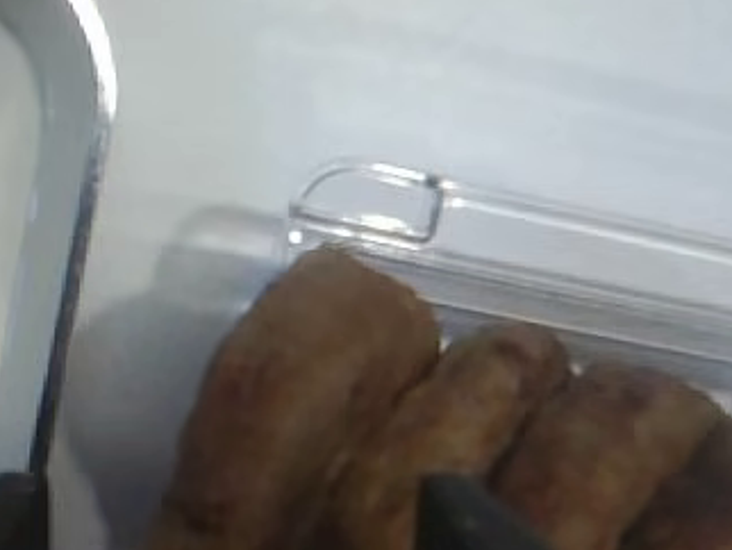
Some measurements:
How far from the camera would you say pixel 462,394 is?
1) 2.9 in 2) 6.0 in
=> 2) 6.0 in
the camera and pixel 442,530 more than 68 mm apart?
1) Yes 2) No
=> 1) Yes
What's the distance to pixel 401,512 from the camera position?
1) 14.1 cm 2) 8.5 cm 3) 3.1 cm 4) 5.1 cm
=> 1) 14.1 cm
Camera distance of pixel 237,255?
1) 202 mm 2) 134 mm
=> 1) 202 mm
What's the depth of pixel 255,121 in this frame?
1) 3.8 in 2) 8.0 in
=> 2) 8.0 in
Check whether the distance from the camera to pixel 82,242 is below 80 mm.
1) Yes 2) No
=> 2) No
